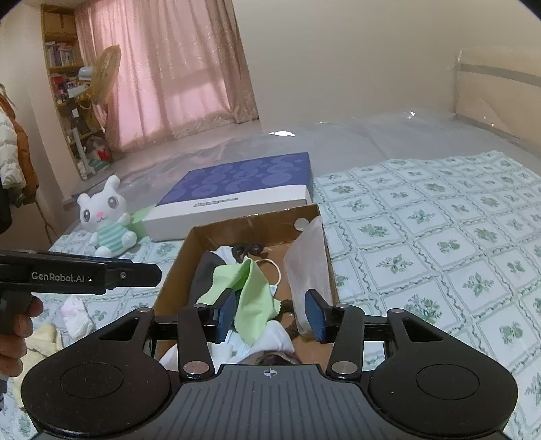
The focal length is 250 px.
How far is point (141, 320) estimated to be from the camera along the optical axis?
77mm

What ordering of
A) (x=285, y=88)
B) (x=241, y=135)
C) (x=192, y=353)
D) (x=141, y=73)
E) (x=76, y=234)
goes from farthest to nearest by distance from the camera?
1. (x=141, y=73)
2. (x=241, y=135)
3. (x=285, y=88)
4. (x=76, y=234)
5. (x=192, y=353)

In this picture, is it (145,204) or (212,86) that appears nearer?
(145,204)

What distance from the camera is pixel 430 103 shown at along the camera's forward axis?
3.659 ft

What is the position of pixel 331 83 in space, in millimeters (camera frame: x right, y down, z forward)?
(311, -761, 1091)

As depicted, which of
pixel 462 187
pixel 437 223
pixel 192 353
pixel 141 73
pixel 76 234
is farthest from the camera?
pixel 141 73

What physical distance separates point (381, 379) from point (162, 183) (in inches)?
37.86

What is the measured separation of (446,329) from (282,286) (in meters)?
0.229

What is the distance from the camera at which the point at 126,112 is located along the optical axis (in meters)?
1.746

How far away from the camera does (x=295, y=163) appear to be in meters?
0.584

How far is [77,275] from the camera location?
4.28 inches

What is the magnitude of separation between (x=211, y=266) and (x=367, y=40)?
1.338 meters

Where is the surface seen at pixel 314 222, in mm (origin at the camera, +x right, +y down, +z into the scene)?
(61, -16, 343)

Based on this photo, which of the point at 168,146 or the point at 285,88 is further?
the point at 168,146

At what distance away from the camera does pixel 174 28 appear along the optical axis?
140.7 centimetres

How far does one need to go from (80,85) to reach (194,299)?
1837mm

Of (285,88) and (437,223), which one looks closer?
(437,223)

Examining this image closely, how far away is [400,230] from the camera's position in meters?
0.386

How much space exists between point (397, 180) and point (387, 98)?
3.017ft

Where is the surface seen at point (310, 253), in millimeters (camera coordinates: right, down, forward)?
(48, 24, 302)

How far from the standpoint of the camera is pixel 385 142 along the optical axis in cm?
77.5

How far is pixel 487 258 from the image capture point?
280 millimetres

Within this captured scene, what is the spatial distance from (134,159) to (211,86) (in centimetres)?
82.7
